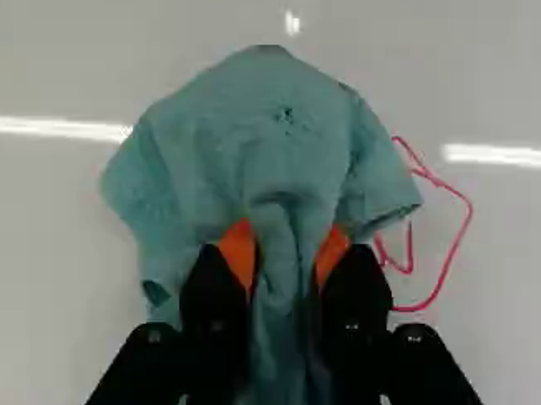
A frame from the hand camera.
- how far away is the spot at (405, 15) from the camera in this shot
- 26.4 cm
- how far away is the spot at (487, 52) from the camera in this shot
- 25.4 cm
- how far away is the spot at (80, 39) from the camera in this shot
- 26.4 cm
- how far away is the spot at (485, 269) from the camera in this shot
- 21.6 cm
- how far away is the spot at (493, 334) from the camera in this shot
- 20.7 cm
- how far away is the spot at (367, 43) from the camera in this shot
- 25.8 cm
